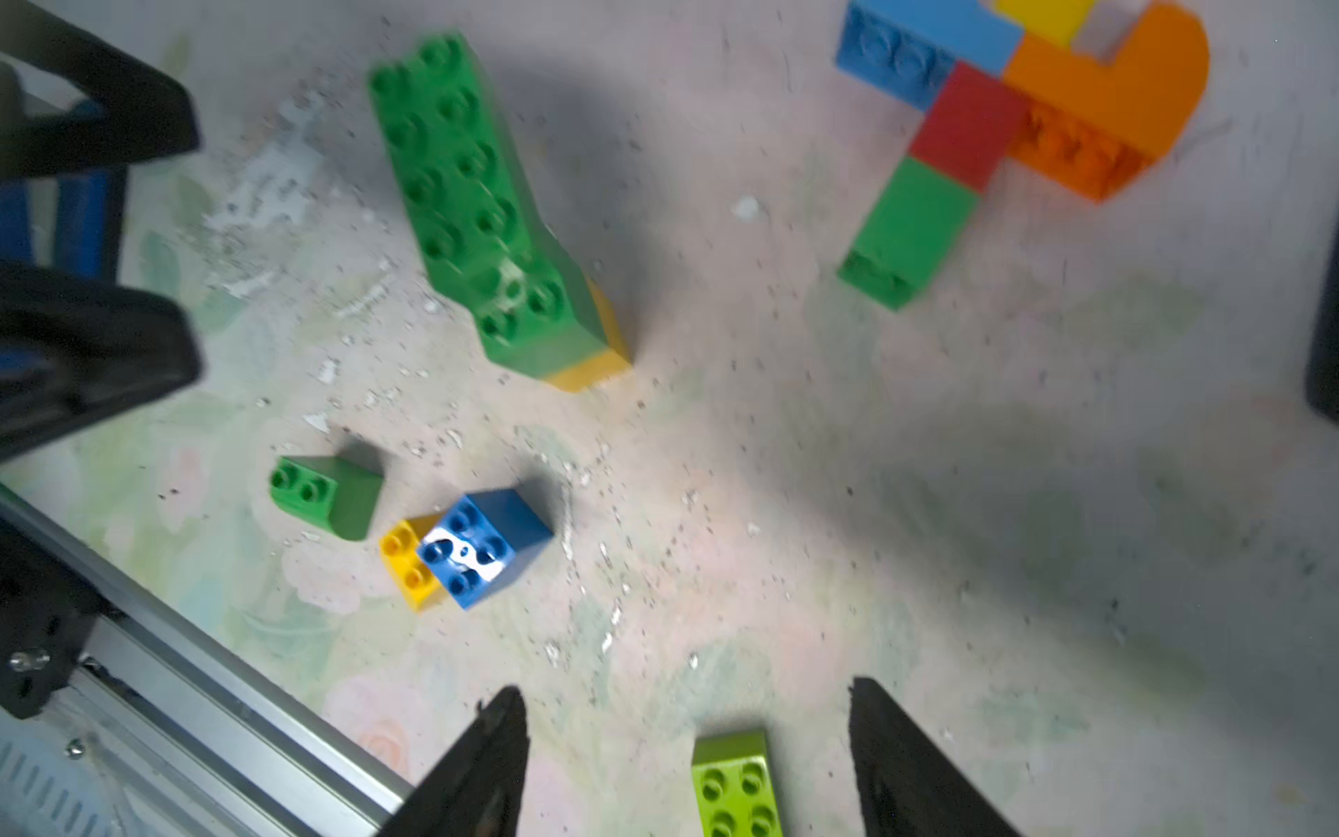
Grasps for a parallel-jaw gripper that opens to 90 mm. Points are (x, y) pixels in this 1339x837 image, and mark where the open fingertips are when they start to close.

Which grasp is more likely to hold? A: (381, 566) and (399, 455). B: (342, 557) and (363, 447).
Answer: B

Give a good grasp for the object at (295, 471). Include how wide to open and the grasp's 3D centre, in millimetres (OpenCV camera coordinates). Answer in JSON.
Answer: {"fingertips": [[336, 432], [340, 564]], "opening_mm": 61, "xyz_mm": [-168, 30, 233]}

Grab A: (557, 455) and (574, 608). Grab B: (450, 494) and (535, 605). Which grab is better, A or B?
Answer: B

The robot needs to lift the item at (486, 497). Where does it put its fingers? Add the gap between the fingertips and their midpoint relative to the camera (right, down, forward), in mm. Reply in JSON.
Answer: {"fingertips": [[497, 465], [514, 616]], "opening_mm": 64, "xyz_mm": [-78, 46, 216]}

